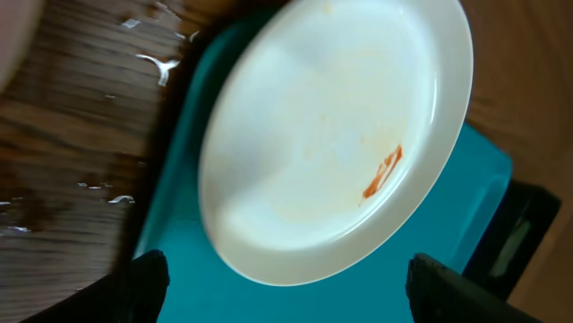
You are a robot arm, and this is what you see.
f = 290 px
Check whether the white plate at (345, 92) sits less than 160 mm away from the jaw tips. yep
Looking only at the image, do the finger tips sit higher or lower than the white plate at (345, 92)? lower
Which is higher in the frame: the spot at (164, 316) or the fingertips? the fingertips
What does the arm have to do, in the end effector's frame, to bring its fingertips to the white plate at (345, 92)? right 33 mm / up 35 mm / forward 95 mm
